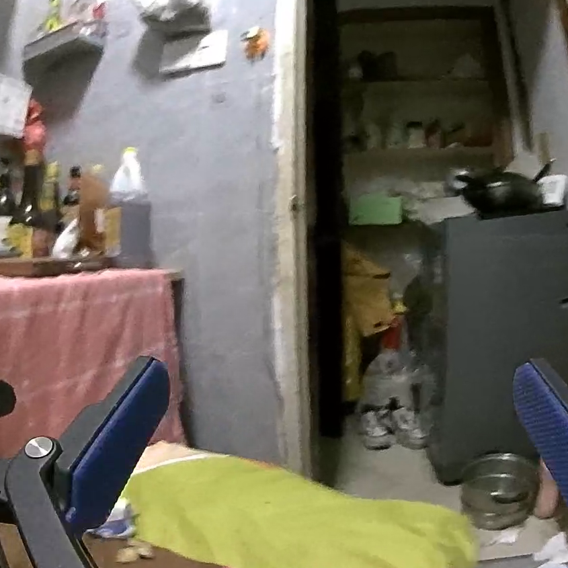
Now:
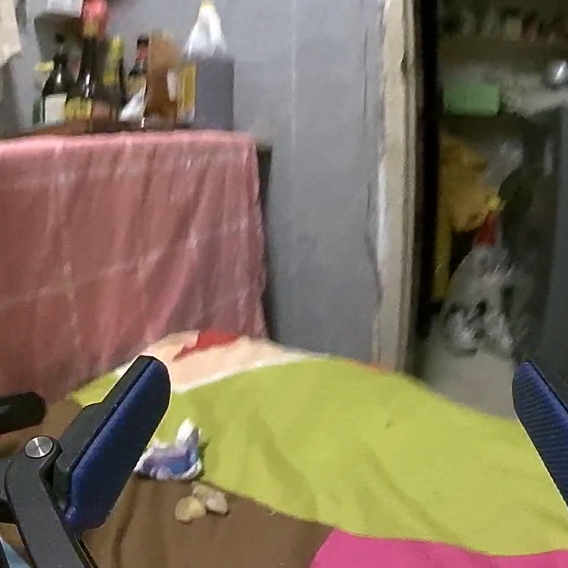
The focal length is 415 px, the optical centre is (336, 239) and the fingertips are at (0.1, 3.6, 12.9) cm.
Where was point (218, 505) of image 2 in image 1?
[147, 552]
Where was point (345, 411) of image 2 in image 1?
[237, 493]
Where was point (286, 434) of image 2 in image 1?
[193, 509]
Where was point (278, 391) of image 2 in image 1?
[187, 480]
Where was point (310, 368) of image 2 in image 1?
[212, 463]
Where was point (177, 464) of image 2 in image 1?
[117, 527]
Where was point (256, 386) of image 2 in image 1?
[171, 476]
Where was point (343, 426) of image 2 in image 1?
[234, 504]
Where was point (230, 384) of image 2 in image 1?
[151, 475]
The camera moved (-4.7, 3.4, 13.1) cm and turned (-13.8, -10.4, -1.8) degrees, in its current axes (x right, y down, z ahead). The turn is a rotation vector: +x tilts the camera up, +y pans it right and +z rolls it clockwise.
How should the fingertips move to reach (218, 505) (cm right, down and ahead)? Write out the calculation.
Same point in image 1: (147, 552)
Lens distortion: too large to triangulate
Estimated depth ~ 20.8 cm
Right of the camera ~ -7.2 cm
Down from the camera ~ 16.2 cm
From the fingertips = (right, down, depth) - fingertips = (-7.2, 16.2, 20.8) - (0.1, 3.6, 12.9) = (-7.3, 12.6, 7.9) cm
Would closing now pinch that exact spot? no
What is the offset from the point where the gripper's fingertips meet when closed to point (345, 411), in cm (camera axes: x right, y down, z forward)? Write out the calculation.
Same point in image 1: (237, 493)
Lens distortion: too large to triangulate
Estimated depth ~ 31.8 cm
Right of the camera ~ 0.7 cm
Down from the camera ~ 14.0 cm
From the fingertips = (right, down, depth) - fingertips = (0.7, 14.0, 31.8) - (0.1, 3.6, 12.9) = (0.6, 10.4, 18.9) cm
Would closing now pinch that exact spot? no
